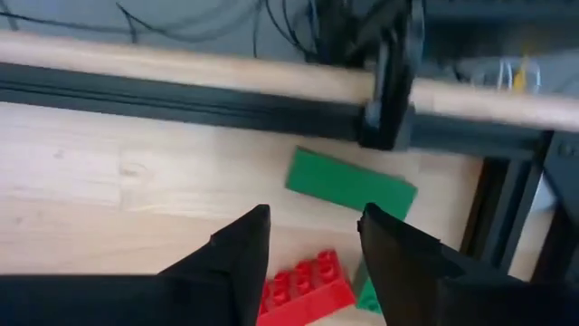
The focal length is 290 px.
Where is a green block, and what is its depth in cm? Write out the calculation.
Location: (338, 182)
Opposite edges: (290, 167), (410, 203)
Span in the image = √((410 - 290)² + (203 - 167)²) = 125 px
Actual span ≈ 7.2 cm
Distance from the camera = focal length · actual span / span in the image = 290 · 7.2 / 125 = 16.7 cm
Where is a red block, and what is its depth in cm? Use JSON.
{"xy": [308, 292], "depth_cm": 16.5}
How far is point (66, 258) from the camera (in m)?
0.194
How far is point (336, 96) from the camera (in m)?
0.166
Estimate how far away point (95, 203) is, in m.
0.183
